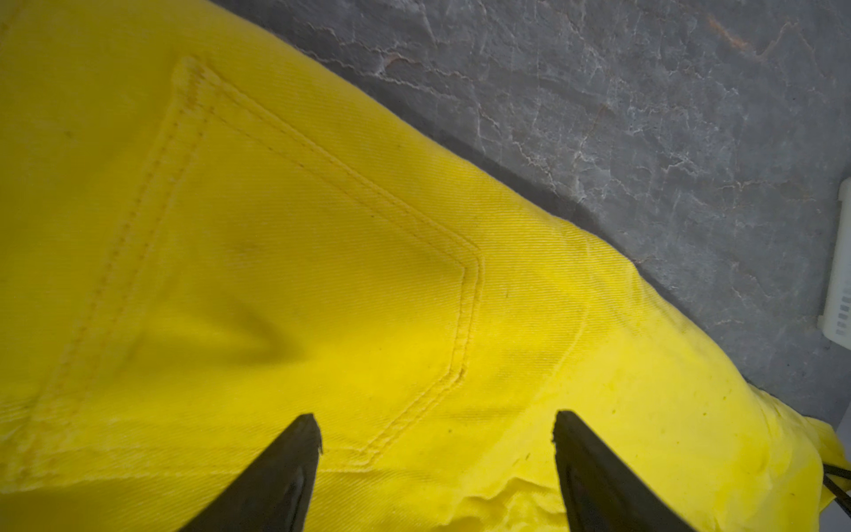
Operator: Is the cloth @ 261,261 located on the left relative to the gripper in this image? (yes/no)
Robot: Yes.
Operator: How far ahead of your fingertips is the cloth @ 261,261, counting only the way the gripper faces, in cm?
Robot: 3.0 cm from the fingertips.
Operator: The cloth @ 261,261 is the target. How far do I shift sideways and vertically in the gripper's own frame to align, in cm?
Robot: It's 5.8 cm left and 4.2 cm up in the gripper's frame.
